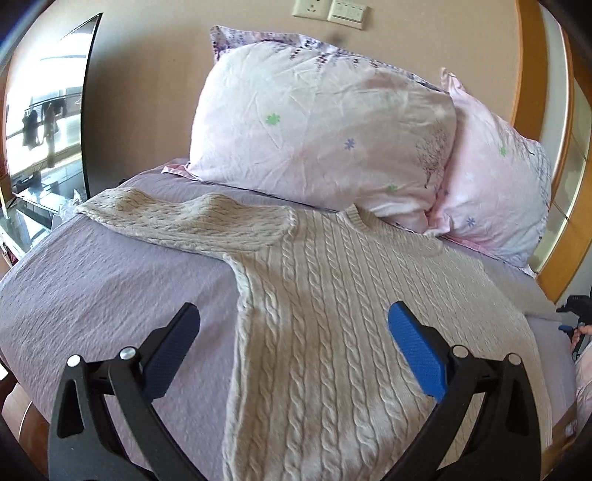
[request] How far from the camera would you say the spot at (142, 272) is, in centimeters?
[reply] 21.0 cm
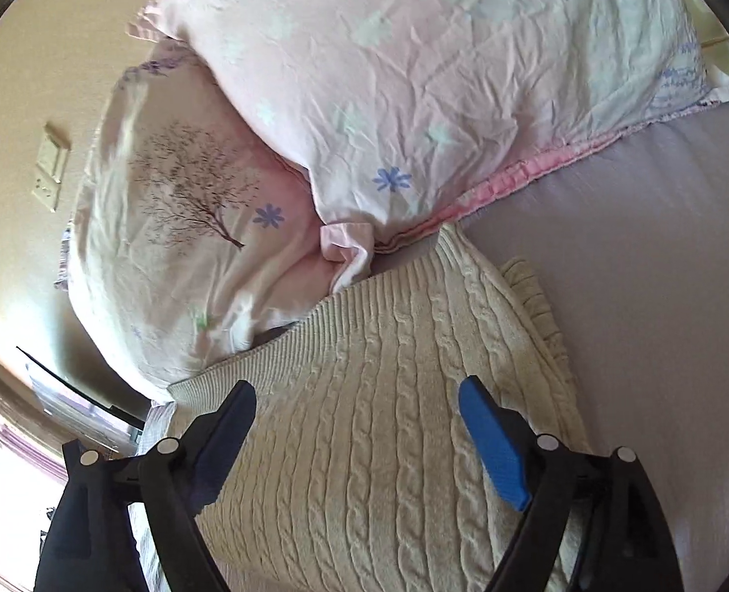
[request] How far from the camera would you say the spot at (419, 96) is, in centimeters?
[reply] 15.3 cm
